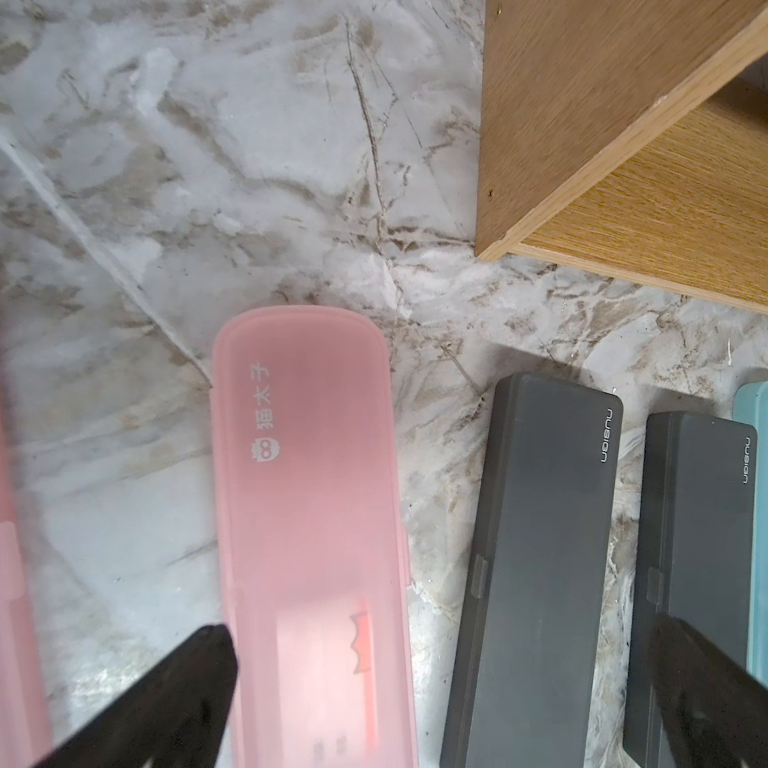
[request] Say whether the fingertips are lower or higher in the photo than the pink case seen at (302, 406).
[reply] lower
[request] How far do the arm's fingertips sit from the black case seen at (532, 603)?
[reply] approximately 12.9 cm
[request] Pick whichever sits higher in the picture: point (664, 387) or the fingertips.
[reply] point (664, 387)
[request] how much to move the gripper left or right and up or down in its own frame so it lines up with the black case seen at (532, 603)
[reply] 4.4 cm right, then 9.0 cm down
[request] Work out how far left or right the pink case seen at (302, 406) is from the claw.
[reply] 5.9 cm left
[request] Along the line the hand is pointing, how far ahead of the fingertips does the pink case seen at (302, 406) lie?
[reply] approximately 9.8 cm
